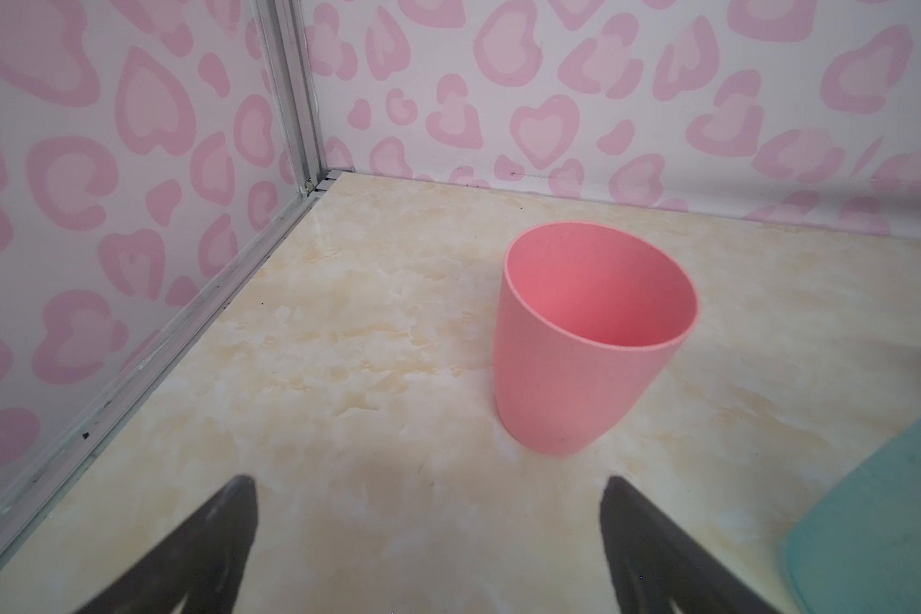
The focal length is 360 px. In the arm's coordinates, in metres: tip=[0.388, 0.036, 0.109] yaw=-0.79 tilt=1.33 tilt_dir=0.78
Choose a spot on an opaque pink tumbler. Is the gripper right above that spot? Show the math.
Opaque pink tumbler: at (597, 298)
Going straight down, the gripper lands at: (417, 602)
Error right in the picture ≈ 0.099 m
Error up in the picture ≈ 0.111 m
Picture right, in the arm's axes = (cos(yaw), sin(yaw)) = (cos(-0.79), sin(-0.79)) = (0.704, -0.710)
Picture up, in the arm's axes = (-sin(yaw), cos(yaw)) = (0.710, 0.704)
Move = error right · picture right + error up · picture up = 0.099 · (0.704, -0.710) + 0.111 · (0.710, 0.704) = (0.149, 0.008) m
Target = tip + move = (0.388, 0.036) + (0.149, 0.008) = (0.537, 0.044) m
Length of the move = √(0.149² + 0.008²) = 0.149 m
Lined up (within 0.02 m)? 0.149 ≥ 0.02, so no
